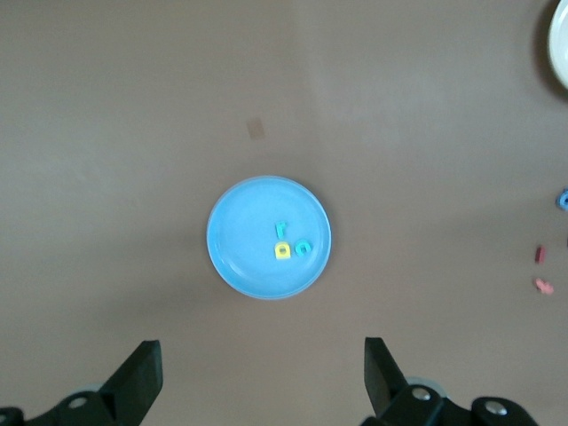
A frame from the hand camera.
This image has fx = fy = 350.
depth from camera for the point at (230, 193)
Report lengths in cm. ~53.6 cm
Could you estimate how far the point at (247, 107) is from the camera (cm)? ~54.1 cm
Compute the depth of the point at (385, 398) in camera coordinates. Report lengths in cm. ~11.8 cm
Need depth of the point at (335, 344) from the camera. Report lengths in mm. ~598 mm
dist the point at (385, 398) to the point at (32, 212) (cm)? ~64.2 cm
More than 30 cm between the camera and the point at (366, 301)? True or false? True
